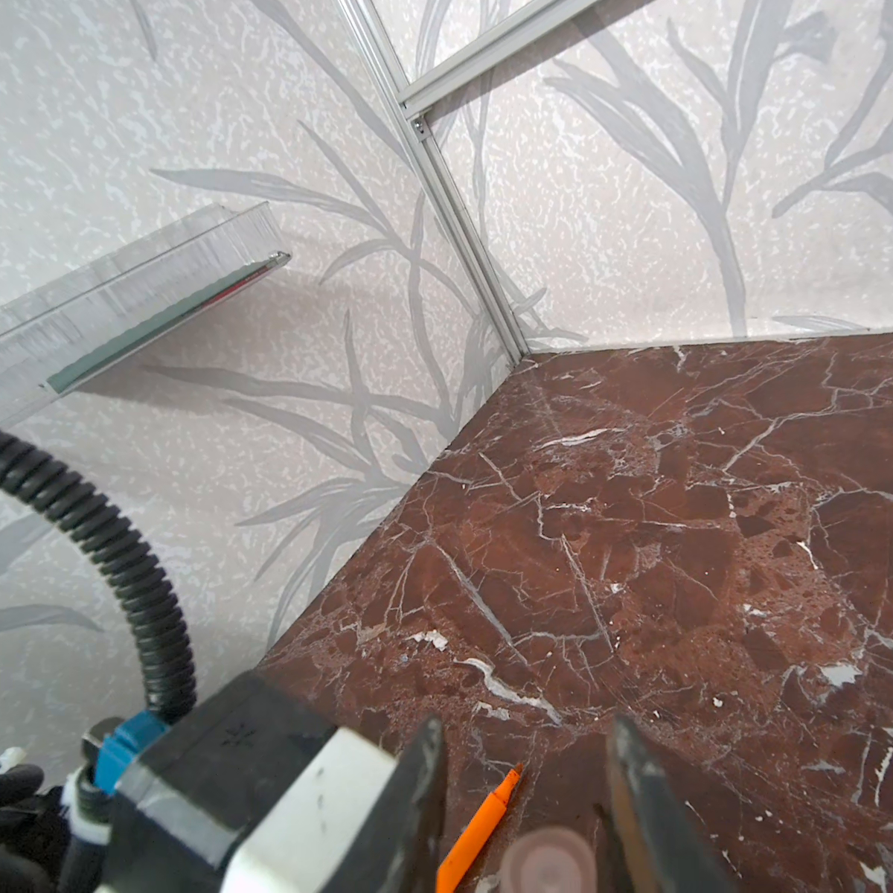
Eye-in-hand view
the bare orange pen at pixel 487,812 approach depth from the jaw tips (centimeters): 14
the bare orange pen at pixel 487,812 vertical offset from gripper line, gripper frame (centimeters; positive means down): 27
the bare orange pen at pixel 487,812 left or right of hand: left
